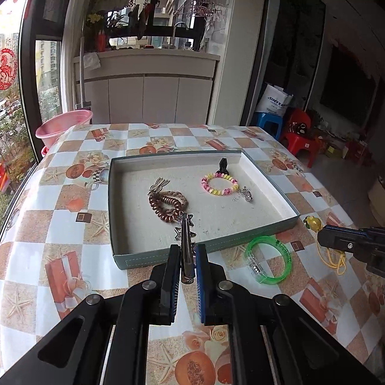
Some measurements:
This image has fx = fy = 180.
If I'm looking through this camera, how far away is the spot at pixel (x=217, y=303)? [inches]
2.7 inches
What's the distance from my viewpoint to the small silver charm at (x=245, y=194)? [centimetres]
32.7 centimetres
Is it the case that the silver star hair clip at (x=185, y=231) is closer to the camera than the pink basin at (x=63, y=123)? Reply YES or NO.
YES
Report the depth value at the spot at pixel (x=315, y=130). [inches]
83.9 inches
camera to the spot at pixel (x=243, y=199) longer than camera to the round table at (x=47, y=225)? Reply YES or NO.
YES
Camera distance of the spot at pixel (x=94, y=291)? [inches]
6.6 inches
